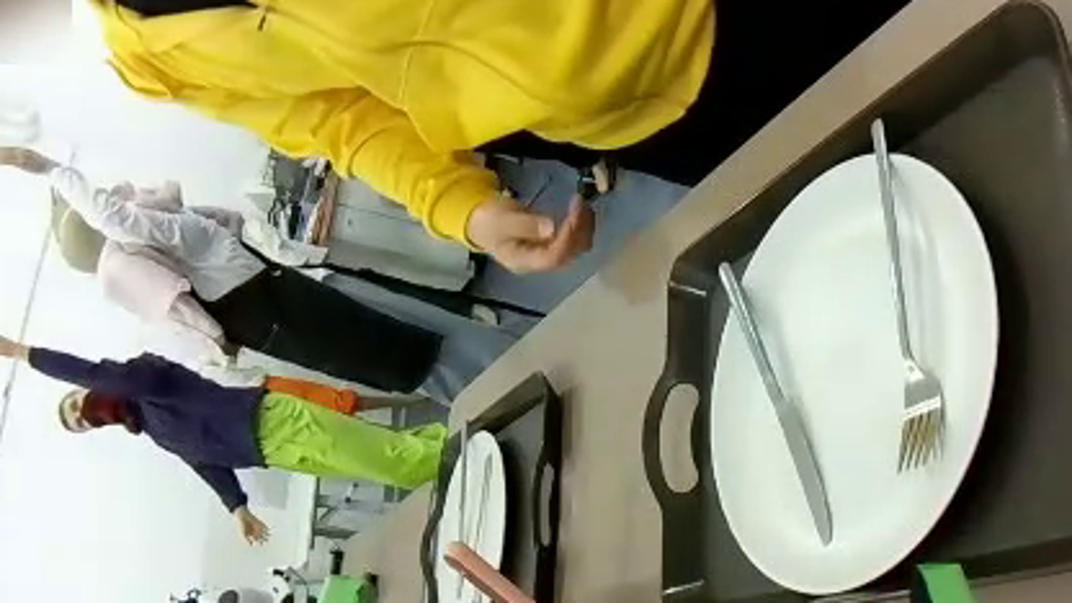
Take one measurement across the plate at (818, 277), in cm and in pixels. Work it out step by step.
Real span ≈ 25.5 cm
Opposite edges: (793, 589), (916, 161)
Span in the image = √((916 − 793)² + (589 − 161)²) = 445 px
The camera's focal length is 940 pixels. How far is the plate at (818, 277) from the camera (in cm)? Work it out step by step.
Depth = focal length × real span ÷ span in the image = 940 × 25.5 ÷ 445 = 53.9 cm
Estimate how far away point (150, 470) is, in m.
4.22
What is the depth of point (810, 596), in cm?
51.8
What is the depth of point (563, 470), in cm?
91.8
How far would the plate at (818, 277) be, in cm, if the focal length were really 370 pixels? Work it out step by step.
Depth = focal length × real span ÷ span in the image = 370 × 25.5 ÷ 445 = 21.2 cm
